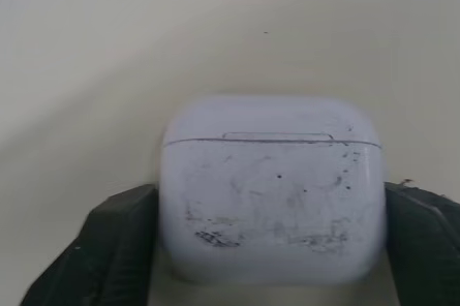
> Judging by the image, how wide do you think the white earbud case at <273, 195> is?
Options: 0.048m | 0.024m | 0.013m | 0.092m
0.048m
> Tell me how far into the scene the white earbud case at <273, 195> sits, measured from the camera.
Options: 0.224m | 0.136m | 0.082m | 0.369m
0.082m
